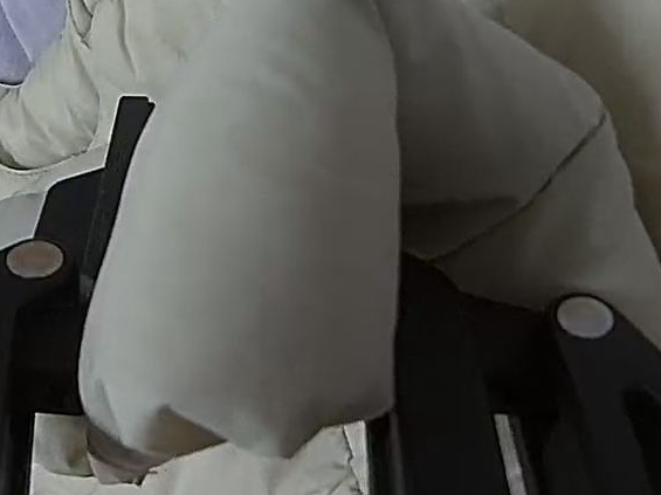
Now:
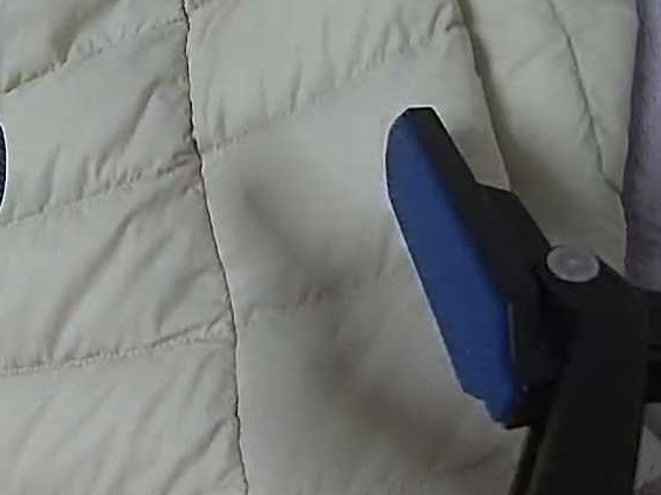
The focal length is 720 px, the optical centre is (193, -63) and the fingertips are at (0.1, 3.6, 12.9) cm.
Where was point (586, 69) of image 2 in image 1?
out of view
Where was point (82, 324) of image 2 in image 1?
[197, 480]
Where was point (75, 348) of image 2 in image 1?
out of view
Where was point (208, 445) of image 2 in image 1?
out of view
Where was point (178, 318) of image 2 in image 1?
[293, 486]
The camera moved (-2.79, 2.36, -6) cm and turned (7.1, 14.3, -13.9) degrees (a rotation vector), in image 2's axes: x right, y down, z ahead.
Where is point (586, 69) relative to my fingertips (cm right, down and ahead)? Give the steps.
In image 1: out of view, so can't triangulate
Estimated depth ≈ 13.7 cm
Right of the camera ≈ 8.5 cm
Down from the camera ≈ 2.9 cm
From the fingertips = (right, down, depth) − fingertips = (8.5, 2.9, 13.7) − (0.1, 3.6, 12.9) = (8.4, -0.7, 0.8) cm
Would closing now pinch that exact spot? no
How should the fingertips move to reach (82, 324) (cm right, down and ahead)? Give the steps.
In image 1: (197, 480)
Lens distortion: too large to triangulate
Estimated depth ≈ 16.9 cm
Right of the camera ≈ -2.9 cm
Down from the camera ≈ 10.3 cm
From the fingertips = (right, down, depth) − fingertips = (-2.9, 10.3, 16.9) − (0.1, 3.6, 12.9) = (-3.0, 6.7, 4.0) cm
Would closing now pinch that exact spot? no
